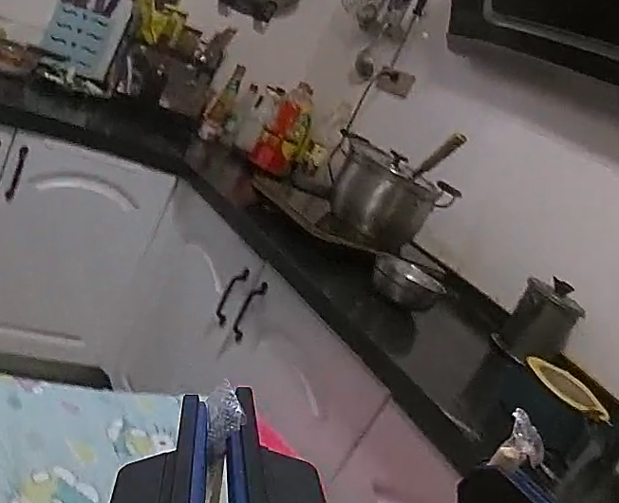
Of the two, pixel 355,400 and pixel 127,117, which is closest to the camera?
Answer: Pixel 355,400, by the look of it.
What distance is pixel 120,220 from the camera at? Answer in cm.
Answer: It's 135 cm away.
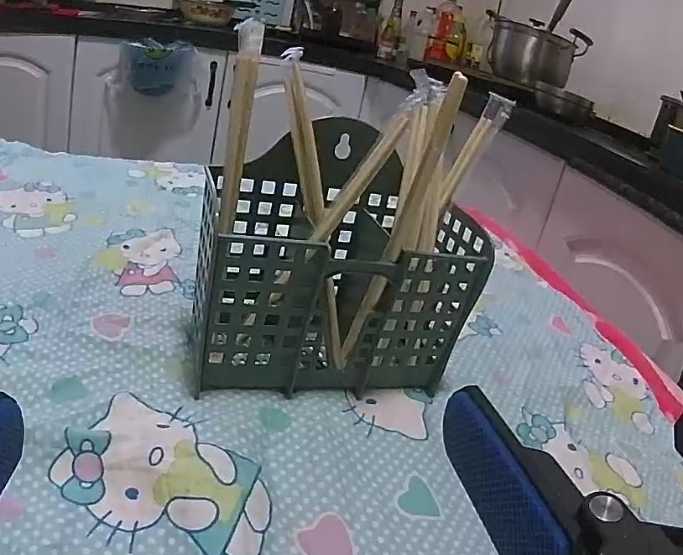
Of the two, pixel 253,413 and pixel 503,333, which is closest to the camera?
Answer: Pixel 253,413, by the look of it.
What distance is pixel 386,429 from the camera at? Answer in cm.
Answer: It's 32 cm away.
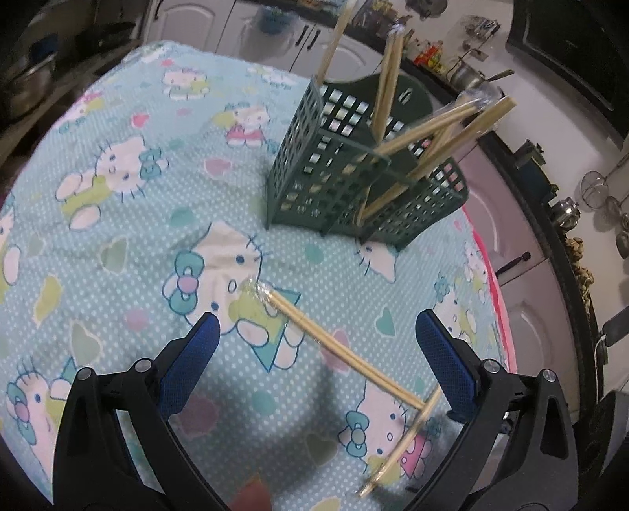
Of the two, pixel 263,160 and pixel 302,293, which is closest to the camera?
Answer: Pixel 302,293, by the look of it.
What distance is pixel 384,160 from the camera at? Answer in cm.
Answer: It's 16 cm away.
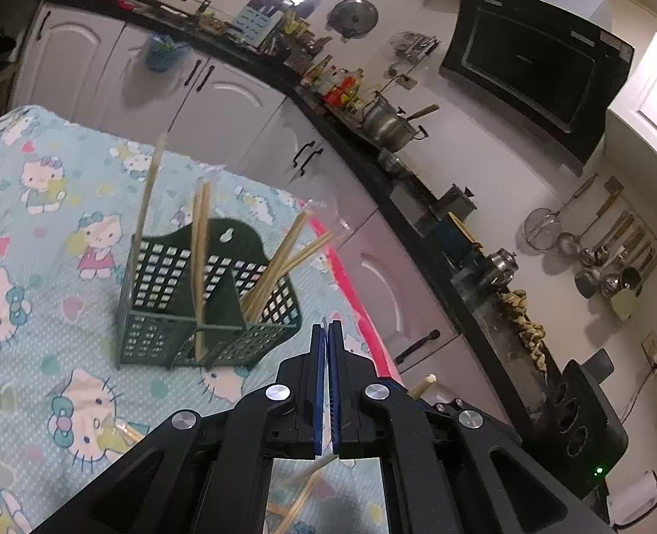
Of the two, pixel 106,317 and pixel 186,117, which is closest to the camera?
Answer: Pixel 106,317, by the look of it.
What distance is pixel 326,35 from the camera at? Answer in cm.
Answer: It's 145 cm away.
